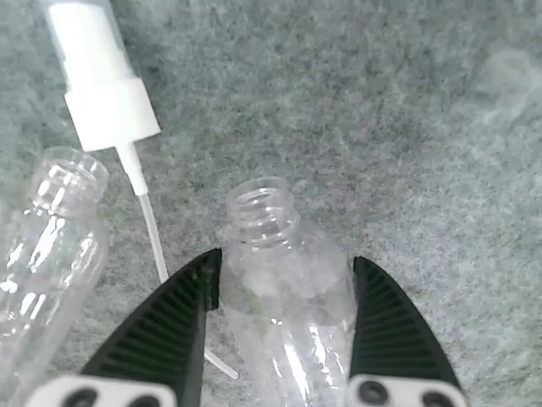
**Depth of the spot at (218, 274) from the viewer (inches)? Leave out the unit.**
4.9

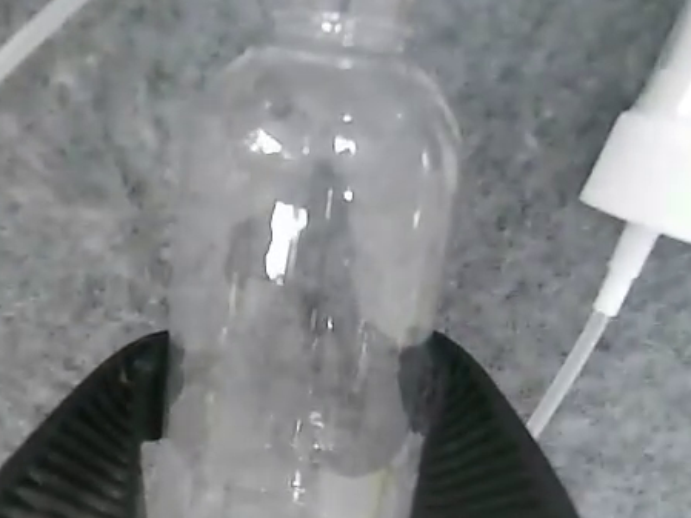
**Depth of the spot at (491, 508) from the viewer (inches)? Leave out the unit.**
3.7

